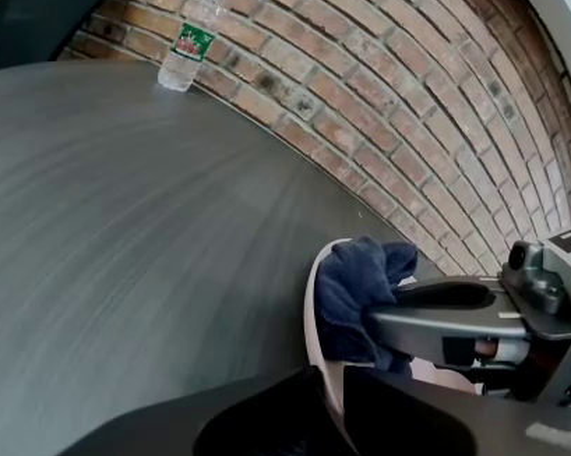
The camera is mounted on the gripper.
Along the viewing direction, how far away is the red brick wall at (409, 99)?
~15.5 in.

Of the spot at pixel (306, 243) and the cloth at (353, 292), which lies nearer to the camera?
The cloth at (353, 292).

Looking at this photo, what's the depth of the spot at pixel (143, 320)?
~3.8 in.

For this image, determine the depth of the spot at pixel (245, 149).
~13.1 in.

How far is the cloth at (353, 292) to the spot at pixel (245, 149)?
~11.1 in.

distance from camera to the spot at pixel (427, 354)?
~3.6 in.

